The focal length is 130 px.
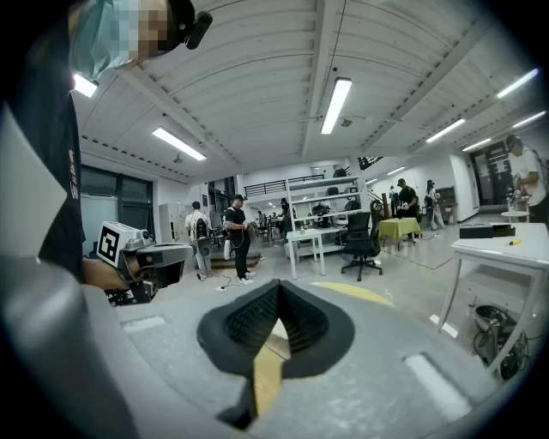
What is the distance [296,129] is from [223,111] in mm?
1544

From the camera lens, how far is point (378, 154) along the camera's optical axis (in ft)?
11.09

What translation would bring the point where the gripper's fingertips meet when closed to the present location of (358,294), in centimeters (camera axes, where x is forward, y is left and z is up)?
(35.7, -36.8, -29.0)

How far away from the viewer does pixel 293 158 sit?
372.4cm

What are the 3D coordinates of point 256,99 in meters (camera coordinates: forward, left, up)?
(1.625, 0.310, 1.833)

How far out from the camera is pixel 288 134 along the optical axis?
2680 mm

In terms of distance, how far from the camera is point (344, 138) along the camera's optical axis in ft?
9.63

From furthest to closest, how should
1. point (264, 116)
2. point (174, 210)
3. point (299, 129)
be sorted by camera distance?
point (174, 210), point (299, 129), point (264, 116)

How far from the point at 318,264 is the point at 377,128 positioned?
3.63 metres

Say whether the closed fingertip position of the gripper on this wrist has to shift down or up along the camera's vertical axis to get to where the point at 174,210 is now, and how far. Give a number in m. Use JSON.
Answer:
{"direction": "up", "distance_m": 0.211}

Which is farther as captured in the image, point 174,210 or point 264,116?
point 174,210

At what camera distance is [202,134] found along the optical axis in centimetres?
196.4

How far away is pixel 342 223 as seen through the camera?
296.0cm

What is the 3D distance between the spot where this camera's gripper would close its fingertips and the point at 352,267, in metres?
2.50

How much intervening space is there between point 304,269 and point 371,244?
135.3 cm

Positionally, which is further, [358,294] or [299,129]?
[299,129]

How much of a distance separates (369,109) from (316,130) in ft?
4.00

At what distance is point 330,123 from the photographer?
1.87 meters

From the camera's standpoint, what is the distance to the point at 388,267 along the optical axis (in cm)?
175.9

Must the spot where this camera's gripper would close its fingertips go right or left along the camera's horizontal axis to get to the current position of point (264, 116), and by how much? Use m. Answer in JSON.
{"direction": "left", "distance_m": 0.213}

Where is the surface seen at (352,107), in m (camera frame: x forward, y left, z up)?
(1.831, -1.436, 2.075)

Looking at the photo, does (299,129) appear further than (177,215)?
No

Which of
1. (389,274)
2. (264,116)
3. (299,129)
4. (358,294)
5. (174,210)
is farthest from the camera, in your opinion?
(174,210)

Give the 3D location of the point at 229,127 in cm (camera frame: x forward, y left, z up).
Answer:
(214.1, 91.0, 172.2)

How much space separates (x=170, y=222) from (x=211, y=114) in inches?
104.52

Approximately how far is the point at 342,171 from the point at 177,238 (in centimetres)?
461.5

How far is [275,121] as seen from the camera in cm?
221.3
